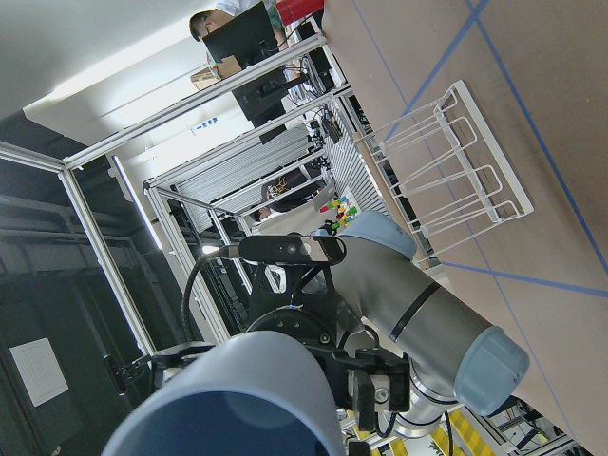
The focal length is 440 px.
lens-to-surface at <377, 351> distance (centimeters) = 28.0
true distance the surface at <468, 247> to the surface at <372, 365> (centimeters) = 82.1
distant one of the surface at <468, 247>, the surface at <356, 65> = surface at <356, 65>
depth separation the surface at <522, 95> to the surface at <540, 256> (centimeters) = 16.2
